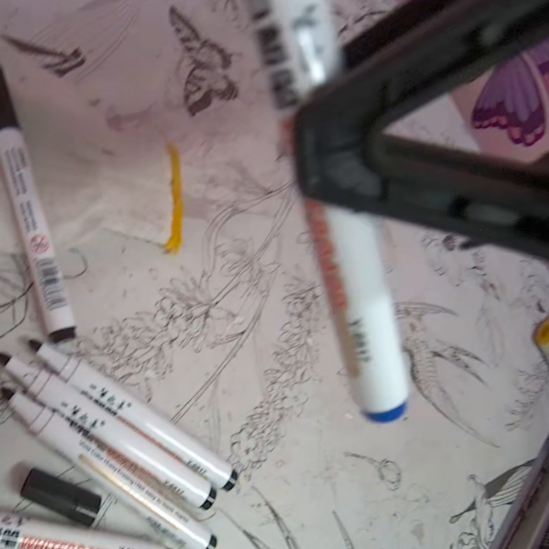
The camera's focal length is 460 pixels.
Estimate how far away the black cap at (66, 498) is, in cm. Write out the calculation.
True span ≈ 3.5 cm
Edges: (25, 479), (98, 514)
Span in the image = √((98 - 25)² + (514 - 479)²) = 81 px
Distance from the camera = focal length × true span / span in the image = 460 × 3.5 / 81 = 19.9 cm
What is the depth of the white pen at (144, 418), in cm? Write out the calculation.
True span ≈ 12.6 cm
Edges: (31, 340), (236, 482)
Span in the image = √((236 - 31)² + (482 - 340)²) = 249 px
Distance from the camera = focal length × true span / span in the image = 460 × 12.6 / 249 = 23.3 cm
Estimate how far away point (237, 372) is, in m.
0.28
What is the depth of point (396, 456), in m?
0.33
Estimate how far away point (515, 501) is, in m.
0.39
